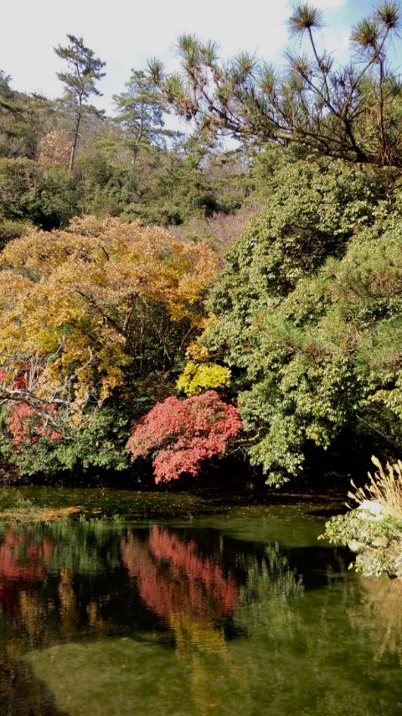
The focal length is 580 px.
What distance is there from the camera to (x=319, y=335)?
17.6ft

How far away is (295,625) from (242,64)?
15.5ft

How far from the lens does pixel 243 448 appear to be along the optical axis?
1165cm

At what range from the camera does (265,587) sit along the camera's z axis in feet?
20.7

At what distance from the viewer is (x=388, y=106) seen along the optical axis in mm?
4773

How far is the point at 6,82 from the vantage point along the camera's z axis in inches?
1366

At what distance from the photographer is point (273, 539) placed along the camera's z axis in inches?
332

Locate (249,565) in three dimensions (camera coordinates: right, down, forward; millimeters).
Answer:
(588, 2529, 7129)

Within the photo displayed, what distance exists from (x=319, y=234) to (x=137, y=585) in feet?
21.8

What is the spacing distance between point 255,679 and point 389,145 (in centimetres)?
420

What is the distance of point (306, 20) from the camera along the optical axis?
407 cm

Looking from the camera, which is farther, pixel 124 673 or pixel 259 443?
pixel 259 443

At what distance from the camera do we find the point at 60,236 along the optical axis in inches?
545

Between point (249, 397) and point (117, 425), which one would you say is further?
point (117, 425)

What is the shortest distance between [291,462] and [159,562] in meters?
3.06

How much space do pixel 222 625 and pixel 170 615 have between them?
531 millimetres

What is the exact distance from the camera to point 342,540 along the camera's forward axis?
648 centimetres

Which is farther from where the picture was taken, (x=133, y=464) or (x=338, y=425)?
(x=133, y=464)

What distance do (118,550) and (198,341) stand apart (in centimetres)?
511

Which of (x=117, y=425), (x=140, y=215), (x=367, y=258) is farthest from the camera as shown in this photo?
(x=140, y=215)

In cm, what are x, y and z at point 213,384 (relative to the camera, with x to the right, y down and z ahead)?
(26, 52, 1161)

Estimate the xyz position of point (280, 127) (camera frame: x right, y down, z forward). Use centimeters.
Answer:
(65, -188, 477)

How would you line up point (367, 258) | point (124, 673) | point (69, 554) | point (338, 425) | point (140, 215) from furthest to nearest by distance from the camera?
point (140, 215), point (338, 425), point (69, 554), point (367, 258), point (124, 673)
